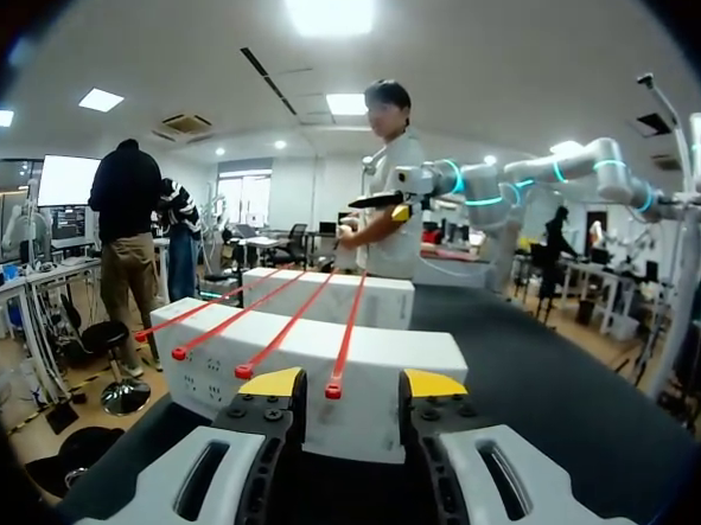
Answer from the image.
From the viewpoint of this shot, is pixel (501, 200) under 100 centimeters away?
Yes.
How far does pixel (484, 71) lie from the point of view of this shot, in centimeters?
Roughly 169.7 centimeters.
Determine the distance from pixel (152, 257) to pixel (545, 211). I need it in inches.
Estimated: 252.0 inches.
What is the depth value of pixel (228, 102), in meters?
Pixel (228, 102) sits about 2.563 meters away.
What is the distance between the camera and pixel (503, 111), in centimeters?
Looks like 241.6 centimeters.
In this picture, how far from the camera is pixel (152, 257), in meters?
About 1.190 meters.
